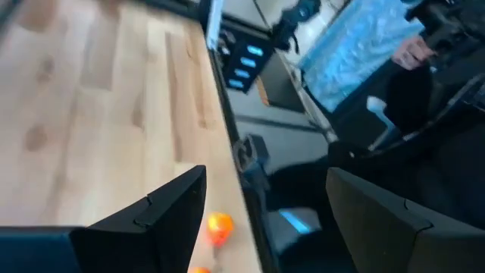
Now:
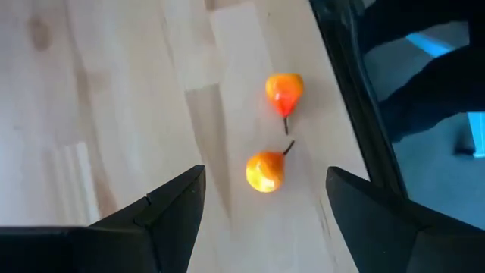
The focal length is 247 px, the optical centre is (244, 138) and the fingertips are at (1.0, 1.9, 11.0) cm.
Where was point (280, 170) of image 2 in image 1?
out of view
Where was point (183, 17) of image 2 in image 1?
[157, 160]
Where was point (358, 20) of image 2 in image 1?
[266, 192]
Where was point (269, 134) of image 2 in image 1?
[203, 256]
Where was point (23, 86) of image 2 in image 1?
out of view
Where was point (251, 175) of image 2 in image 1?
out of view
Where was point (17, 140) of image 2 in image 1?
out of view
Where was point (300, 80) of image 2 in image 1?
[231, 220]
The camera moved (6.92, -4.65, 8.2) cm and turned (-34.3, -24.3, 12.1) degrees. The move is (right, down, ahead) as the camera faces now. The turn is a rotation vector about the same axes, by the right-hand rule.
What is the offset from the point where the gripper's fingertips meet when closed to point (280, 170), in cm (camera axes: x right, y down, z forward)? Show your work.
Same point in image 1: out of view, so can't triangulate
Depth by eye ≈ 18.6 cm
Right of the camera = (x - centre x) * depth / focal length = (280 - 244) * 18.6 / 247 = 2.7 cm
Down from the camera = (y - centre y) * depth / focal length = (170 - 138) * 18.6 / 247 = 2.4 cm
From the fingertips = (right, down, depth) - fingertips = (2.7, 2.4, 18.6) - (1.0, 1.9, 11.0) = (1.7, 0.5, 7.6) cm
Would closing now pinch that exact spot? no
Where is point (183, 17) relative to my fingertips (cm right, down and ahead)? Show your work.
Same point in image 1: (157, 160)
Lens distortion: small
With the camera's turn undone = (157, 160) rotated by (34.3, 24.3, -12.1) degrees = (254, 10)
Disparity in x = 254 - 183 = 71 px
Pixels from centre = 254 - 244 = 10 px
Depth = (focal length * move right - pixels from centre * move ahead) / disparity = (247 * 6.92 - 10 * 8.2) / 71 = (1709.24 - 82) / 71 = 1627.24 / 71 = 22.9 cm
Right of the camera ≈ -5.7 cm
Down from the camera ≈ -11.4 cm
From the fingertips = (right, down, depth) - fingertips = (-5.7, -11.4, 22.9) - (1.0, 1.9, 11.0) = (-6.7, -13.3, 11.9) cm
Would closing now pinch that exact spot? no
